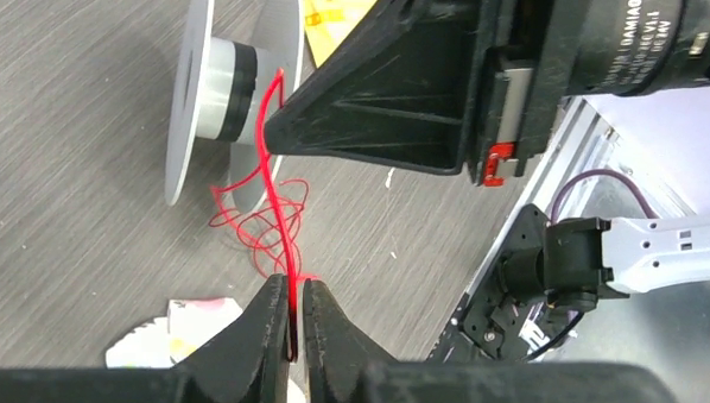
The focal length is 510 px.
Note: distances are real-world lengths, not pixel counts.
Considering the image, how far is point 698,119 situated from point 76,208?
75.6cm

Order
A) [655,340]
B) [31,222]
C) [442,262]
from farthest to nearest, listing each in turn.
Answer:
[655,340], [442,262], [31,222]

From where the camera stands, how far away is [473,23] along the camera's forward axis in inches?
6.75

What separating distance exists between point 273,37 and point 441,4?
0.871 feet

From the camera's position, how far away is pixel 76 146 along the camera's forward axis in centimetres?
45.1

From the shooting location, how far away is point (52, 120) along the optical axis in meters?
0.447

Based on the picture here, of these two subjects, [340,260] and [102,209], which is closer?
[102,209]

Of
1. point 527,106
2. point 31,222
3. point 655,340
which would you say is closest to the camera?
point 527,106

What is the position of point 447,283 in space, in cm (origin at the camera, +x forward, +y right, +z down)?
(59.9, 10.3, 9.4)

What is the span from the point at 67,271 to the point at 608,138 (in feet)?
2.409

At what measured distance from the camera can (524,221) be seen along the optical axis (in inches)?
26.24

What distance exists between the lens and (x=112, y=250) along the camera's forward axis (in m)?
0.442

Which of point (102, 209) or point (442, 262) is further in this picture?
point (442, 262)

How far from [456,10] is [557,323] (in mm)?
566

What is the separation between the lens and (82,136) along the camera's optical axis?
0.455m

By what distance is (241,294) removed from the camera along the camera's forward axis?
19.14 inches

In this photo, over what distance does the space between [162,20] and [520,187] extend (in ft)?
1.563

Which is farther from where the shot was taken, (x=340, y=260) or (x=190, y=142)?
(x=340, y=260)

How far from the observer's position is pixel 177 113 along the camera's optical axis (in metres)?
0.403

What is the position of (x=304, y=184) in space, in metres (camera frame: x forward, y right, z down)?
(0.548, -0.055, -0.017)

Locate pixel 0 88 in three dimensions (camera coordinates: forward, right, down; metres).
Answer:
(0.433, -0.319, -0.102)

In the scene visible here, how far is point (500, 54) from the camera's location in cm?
17.1

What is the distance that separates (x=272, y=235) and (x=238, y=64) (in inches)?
7.38
